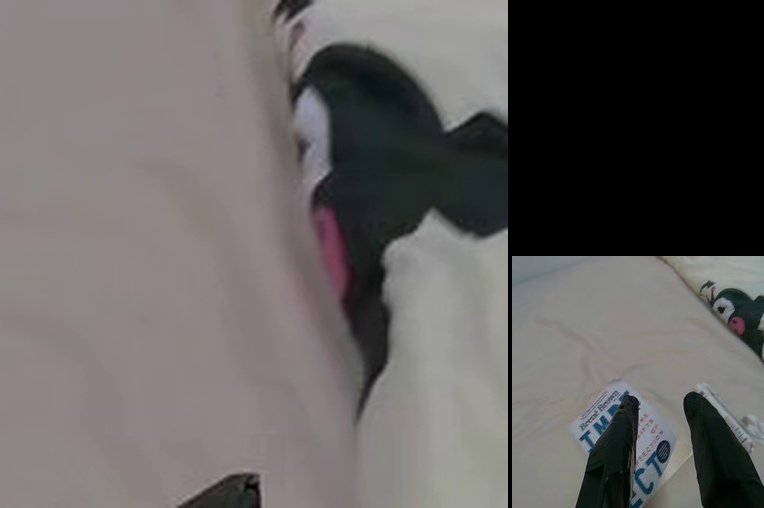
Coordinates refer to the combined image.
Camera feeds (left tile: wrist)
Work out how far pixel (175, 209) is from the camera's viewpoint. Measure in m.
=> roughly 0.494 m
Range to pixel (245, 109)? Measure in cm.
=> roughly 52.6 cm
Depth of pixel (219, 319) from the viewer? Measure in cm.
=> roughly 44.6 cm
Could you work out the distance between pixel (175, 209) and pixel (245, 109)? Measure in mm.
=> roughly 67 mm
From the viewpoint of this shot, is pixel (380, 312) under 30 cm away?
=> no
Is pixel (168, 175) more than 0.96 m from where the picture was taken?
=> no
